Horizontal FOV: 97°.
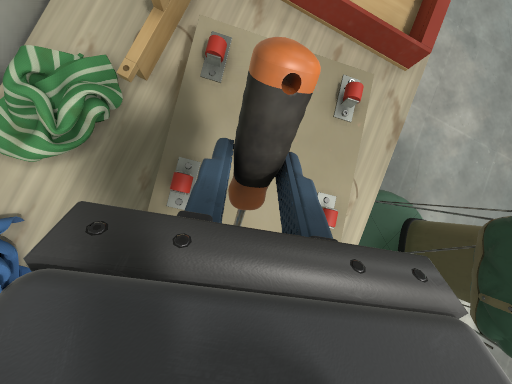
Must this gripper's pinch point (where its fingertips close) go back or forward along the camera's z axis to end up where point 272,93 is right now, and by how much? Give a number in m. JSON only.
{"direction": "back", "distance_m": 0.051}

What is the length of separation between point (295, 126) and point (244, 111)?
0.089ft

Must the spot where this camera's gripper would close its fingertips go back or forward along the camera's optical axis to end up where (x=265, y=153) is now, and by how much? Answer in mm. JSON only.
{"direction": "back", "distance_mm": 30}

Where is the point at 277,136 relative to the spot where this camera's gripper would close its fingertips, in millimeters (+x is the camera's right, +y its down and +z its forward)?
(11, -6, -36)

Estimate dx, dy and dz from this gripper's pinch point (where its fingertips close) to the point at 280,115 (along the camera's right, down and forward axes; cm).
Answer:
(1.2, -1.4, -4.4)

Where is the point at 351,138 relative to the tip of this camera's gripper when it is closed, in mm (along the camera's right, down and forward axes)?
(159, -66, 223)

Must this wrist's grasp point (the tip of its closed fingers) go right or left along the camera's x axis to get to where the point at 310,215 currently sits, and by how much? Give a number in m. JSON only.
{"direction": "right", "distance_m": 0.024}

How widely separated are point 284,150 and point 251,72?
0.138 feet

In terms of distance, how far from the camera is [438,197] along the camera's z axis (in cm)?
137.4

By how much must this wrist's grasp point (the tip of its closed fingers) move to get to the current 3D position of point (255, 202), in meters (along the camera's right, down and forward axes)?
(0.000, 0.030, 0.000)

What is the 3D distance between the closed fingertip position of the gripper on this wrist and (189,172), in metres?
0.20

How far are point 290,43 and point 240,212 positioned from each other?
0.365 ft

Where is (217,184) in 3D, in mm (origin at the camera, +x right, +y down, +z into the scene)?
(-17, -3, 102)

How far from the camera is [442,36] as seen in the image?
1.42m

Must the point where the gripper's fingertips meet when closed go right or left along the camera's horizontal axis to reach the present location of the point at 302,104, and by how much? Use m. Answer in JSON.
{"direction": "right", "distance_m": 0.022}

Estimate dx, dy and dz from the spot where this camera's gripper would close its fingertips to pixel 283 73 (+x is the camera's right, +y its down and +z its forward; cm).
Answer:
(1.2, -2.7, -5.6)

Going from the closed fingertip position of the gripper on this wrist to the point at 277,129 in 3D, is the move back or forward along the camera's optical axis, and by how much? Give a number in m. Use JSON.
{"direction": "back", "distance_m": 0.039}

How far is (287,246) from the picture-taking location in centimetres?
6.6

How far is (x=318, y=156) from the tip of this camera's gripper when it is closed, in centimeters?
23.9

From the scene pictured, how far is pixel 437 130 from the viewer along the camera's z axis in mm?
1391
